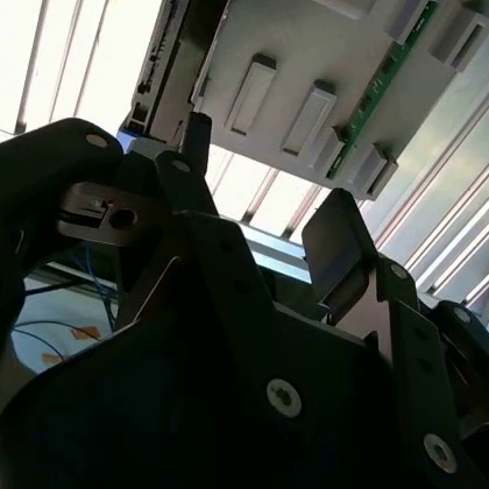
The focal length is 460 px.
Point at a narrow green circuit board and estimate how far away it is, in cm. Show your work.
Pixel: (398, 52)
Opposite edges: (334, 160), (429, 1)
Size in the image = sqrt((429 - 334)^2 + (160 - 1)^2) = 185 px
Actual size ≈ 11.7 cm
Depth = focal length * actual size / size in the image = 460 * 11.7 / 185 = 29.1 cm
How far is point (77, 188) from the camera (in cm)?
9.9
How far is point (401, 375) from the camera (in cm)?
8.2
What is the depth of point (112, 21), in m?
0.319
